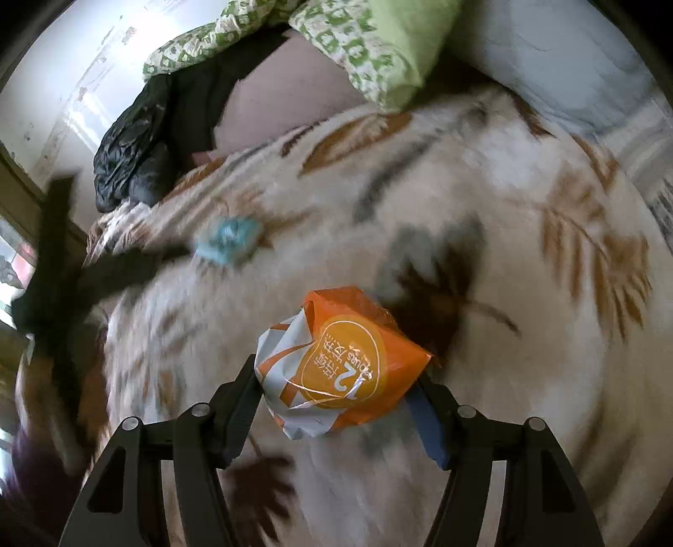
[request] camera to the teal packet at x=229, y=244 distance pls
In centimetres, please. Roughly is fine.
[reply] About 22cm
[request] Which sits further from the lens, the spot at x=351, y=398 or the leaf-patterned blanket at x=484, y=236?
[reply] The leaf-patterned blanket at x=484, y=236
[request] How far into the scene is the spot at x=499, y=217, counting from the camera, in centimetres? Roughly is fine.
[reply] About 16cm
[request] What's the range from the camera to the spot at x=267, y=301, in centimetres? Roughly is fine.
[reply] About 20cm
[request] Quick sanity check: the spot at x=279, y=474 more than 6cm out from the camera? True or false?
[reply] True
